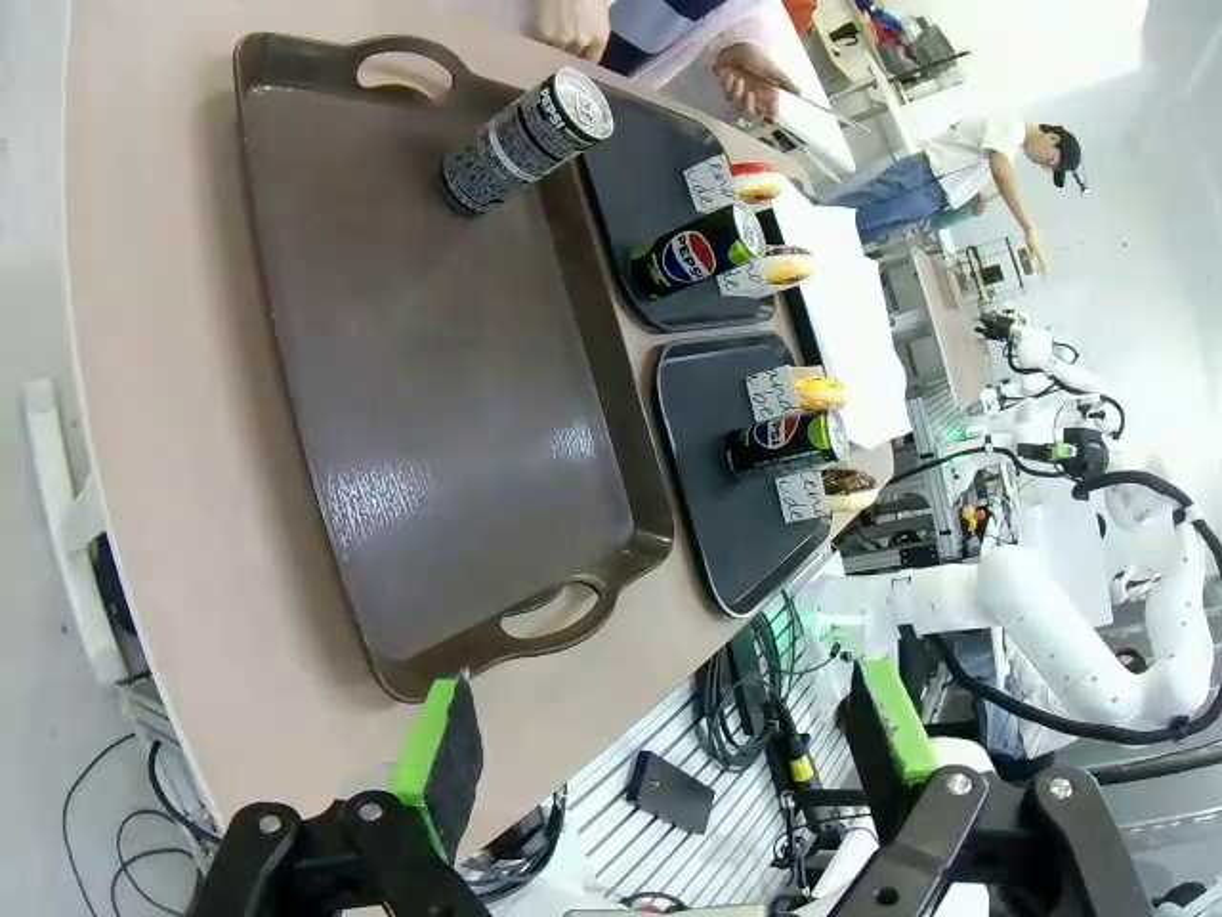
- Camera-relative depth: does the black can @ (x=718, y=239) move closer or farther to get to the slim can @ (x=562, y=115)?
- closer
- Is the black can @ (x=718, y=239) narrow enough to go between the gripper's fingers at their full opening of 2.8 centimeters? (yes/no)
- no
